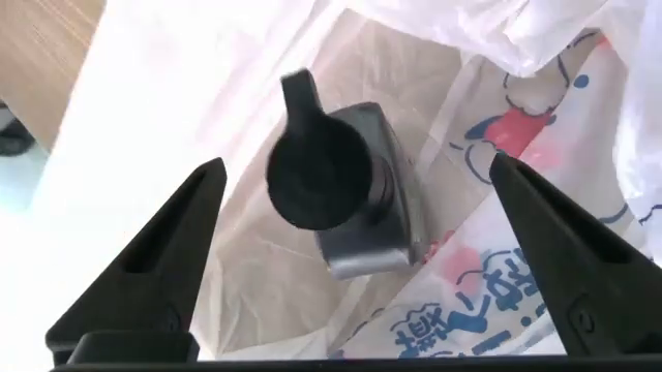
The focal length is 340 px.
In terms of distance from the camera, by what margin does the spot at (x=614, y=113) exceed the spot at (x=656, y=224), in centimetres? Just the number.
2.1

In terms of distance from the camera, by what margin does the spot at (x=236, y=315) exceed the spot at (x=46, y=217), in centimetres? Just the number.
8.8

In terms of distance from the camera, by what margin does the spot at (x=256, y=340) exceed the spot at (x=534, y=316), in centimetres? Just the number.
5.7

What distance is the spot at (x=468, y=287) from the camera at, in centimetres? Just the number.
18.2

